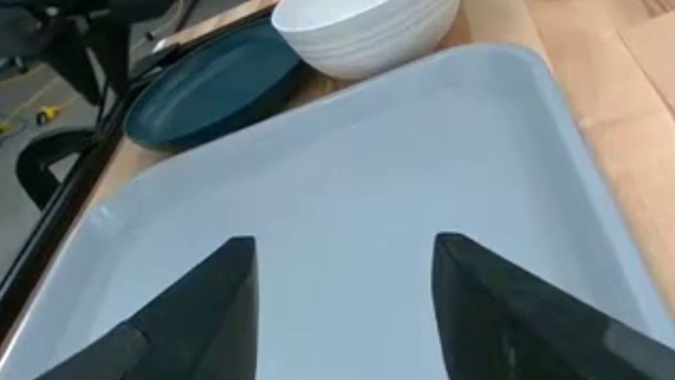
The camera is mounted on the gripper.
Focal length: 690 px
Work out how far pixel column 427, row 124 is from the camera's viewpoint. Report lengths in inches. No need to be exact. Don't use digits. Eighteen inches.
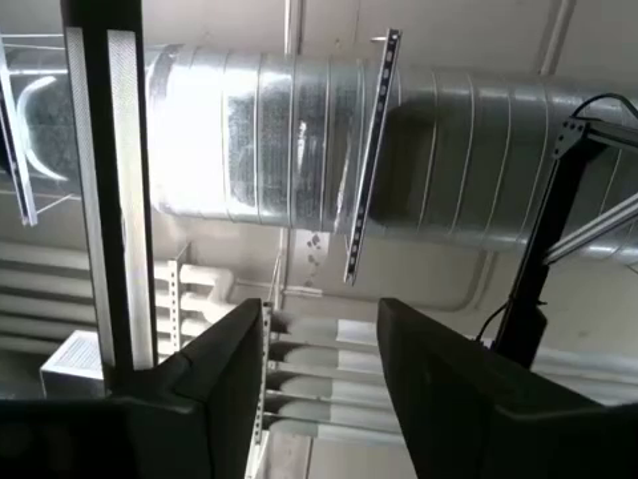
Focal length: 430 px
Work out how far pixel column 344, row 422 is from the camera's viewpoint. Report lengths in inches. No need to be exact. Don't use digits. Fifty-nine inches.
